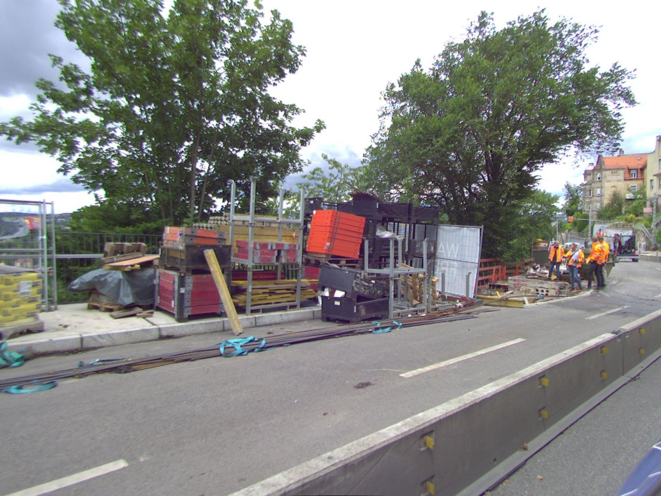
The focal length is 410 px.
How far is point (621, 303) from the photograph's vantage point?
10.6 meters

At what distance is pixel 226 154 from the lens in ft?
36.0

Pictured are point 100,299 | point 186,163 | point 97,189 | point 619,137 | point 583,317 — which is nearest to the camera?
point 100,299

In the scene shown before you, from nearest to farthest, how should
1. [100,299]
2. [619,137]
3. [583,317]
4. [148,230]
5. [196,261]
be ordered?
[196,261], [100,299], [583,317], [148,230], [619,137]

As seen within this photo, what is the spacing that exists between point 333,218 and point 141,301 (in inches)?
164

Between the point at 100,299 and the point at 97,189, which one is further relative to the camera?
the point at 97,189

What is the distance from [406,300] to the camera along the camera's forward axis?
971 centimetres

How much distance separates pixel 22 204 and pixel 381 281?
24.1ft

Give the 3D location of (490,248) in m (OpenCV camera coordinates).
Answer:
(8.70, 0.00, 22.12)

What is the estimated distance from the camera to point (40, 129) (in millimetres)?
8687

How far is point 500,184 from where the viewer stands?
2086 centimetres

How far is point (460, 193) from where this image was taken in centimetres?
2036

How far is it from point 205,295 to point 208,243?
85 centimetres

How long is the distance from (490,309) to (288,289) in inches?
189

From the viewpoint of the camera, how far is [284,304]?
314 inches

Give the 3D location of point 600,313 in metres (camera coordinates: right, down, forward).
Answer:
(5.85, 1.37, 8.78)

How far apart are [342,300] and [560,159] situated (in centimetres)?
2275

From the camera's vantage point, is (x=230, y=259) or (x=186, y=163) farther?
(x=186, y=163)

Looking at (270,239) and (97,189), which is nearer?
(270,239)

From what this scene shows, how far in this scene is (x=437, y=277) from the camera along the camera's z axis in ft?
37.4

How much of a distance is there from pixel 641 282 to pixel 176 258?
59.1ft

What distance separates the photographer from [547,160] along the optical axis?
72.6 feet

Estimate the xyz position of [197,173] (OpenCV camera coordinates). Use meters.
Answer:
(-3.95, -2.13, 12.25)
